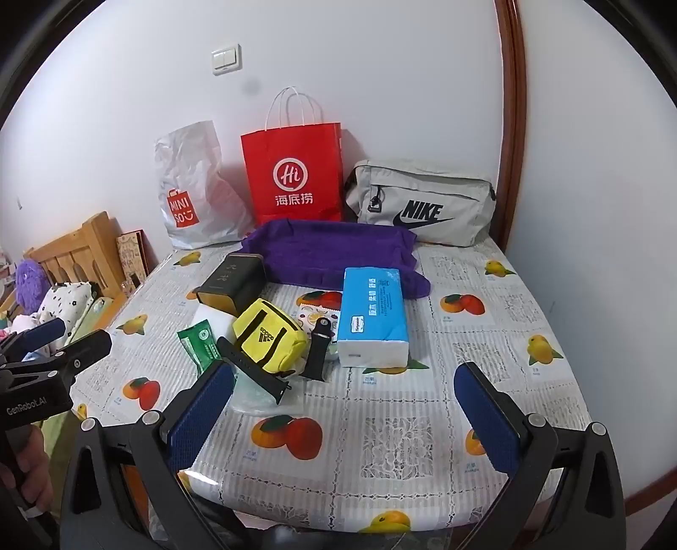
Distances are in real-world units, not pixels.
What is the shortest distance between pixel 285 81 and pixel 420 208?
498 mm

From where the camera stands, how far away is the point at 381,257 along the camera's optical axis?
516mm

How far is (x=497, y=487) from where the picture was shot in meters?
0.181

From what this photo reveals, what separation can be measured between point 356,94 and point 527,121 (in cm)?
49.0

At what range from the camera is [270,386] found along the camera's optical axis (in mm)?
286

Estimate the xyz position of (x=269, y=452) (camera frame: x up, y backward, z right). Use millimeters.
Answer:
(-183, -240, -84)

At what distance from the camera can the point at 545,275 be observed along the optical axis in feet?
1.754

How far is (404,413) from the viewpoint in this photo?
0.276 meters

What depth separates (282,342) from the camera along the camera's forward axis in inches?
12.03

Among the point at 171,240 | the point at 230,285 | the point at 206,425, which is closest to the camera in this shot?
the point at 206,425

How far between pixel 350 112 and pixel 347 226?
32.0 cm

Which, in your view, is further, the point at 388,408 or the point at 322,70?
the point at 322,70

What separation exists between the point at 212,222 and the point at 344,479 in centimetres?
60.1

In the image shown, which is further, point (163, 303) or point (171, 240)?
point (171, 240)

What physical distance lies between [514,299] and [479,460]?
1.065ft

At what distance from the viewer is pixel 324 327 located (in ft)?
1.155

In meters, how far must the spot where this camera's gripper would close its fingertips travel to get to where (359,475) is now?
0.181

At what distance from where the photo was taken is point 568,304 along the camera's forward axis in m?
0.444

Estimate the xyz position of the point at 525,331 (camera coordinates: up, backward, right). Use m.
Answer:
(-0.075, -0.359, 0.305)

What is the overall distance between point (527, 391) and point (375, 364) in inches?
8.71

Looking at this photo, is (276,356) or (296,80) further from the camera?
(296,80)

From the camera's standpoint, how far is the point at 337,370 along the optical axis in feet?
1.086

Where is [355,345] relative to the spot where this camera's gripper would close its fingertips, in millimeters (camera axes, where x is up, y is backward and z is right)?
(-34, -179, 12)

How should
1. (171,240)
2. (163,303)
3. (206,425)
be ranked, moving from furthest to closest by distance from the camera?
(171,240), (163,303), (206,425)

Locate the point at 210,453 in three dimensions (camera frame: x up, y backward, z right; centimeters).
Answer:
(-19.4, -23.0, -15.6)

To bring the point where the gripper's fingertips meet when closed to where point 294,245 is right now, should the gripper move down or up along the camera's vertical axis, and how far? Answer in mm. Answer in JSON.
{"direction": "up", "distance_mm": 135}

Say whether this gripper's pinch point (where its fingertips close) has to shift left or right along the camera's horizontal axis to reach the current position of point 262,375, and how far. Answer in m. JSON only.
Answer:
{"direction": "left", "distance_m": 0.100}
